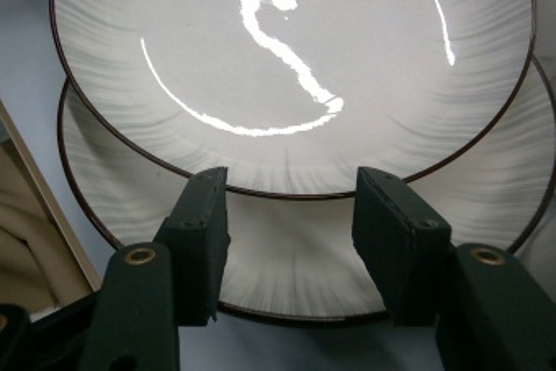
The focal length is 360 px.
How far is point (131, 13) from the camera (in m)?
0.161
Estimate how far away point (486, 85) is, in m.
0.131
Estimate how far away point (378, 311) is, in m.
0.096
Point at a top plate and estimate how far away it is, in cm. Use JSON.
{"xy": [288, 80], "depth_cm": 16.5}
